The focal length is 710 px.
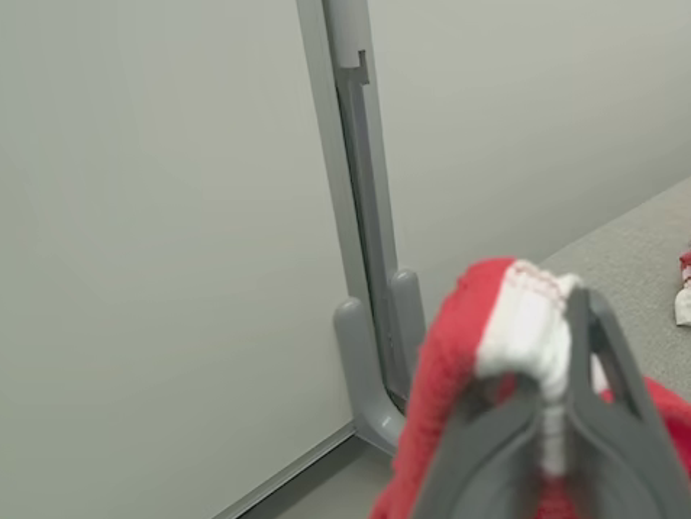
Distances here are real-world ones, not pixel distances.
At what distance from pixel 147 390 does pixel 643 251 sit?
0.461m

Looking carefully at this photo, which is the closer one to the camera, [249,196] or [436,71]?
[249,196]

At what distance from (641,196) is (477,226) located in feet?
1.345

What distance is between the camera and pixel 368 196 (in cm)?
79.6

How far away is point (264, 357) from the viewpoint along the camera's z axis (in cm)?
77.7

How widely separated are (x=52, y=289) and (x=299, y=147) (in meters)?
0.239

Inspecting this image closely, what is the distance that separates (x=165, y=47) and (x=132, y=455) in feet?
1.187

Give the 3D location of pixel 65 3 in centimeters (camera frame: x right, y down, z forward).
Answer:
(-19.1, -18.2, 57.8)

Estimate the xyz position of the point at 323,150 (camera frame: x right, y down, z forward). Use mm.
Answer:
(-19, -110, 744)

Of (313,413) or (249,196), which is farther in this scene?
(313,413)

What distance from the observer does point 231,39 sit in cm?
65.5

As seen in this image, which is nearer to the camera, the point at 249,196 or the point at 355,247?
the point at 249,196

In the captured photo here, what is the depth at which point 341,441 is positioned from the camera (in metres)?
0.888

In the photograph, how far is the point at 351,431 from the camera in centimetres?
89.4

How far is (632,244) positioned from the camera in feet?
1.963

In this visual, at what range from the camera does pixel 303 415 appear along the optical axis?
32.79 inches

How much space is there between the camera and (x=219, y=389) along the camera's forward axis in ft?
2.484

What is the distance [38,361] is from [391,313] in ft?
1.182

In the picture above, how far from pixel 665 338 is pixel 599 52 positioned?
0.611 meters

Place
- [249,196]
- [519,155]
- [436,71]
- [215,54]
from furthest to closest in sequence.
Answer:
1. [519,155]
2. [436,71]
3. [249,196]
4. [215,54]

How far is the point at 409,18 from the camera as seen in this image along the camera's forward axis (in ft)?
2.453

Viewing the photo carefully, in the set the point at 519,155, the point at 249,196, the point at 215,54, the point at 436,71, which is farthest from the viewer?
the point at 519,155

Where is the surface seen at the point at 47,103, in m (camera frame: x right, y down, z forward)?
(-0.206, -0.113, 0.591)
